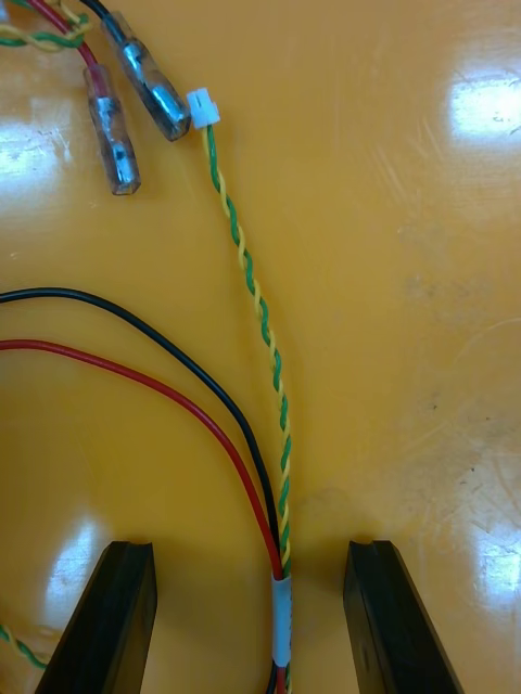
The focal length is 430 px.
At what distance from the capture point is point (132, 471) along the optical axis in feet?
0.310

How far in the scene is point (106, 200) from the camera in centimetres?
8.3

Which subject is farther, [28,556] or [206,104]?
[28,556]

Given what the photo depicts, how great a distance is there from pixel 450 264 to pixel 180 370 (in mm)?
59

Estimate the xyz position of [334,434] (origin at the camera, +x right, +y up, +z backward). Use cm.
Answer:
(1.8, -1.9, -9.3)

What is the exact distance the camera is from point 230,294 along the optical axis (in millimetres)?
87

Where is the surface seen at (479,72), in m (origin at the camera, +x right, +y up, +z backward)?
(0.043, 0.052, -0.079)

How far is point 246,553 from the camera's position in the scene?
0.325 ft

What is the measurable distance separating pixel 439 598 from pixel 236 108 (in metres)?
0.117

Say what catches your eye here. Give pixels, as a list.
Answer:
- red wire (141,380)
- black wire (148,328)

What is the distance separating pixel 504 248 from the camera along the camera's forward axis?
85 millimetres

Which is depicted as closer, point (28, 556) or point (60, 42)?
point (60, 42)

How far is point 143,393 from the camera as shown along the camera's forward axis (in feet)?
0.299

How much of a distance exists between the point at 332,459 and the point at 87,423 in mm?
54

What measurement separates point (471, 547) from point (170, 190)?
4.07 inches

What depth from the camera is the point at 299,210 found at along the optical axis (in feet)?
0.274

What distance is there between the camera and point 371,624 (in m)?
0.078
